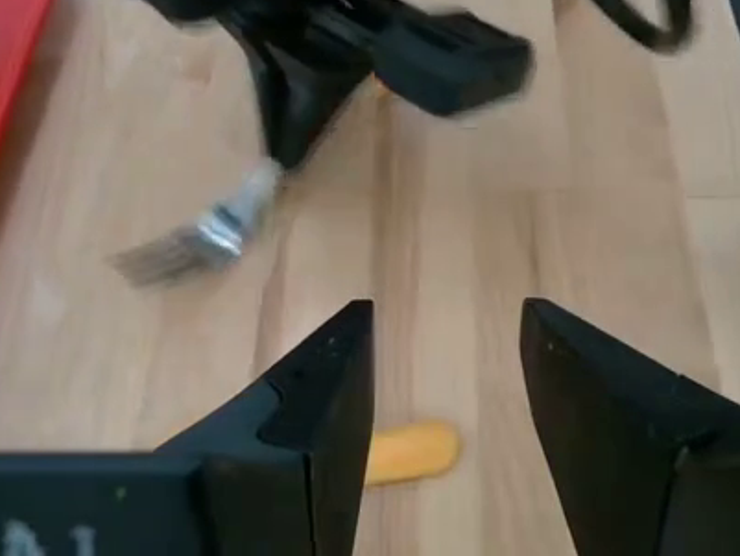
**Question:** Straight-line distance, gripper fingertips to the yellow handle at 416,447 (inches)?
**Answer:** ~5.5 inches

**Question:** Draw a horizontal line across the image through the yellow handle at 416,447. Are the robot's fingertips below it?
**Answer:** no

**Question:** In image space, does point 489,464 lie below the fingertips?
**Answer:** yes

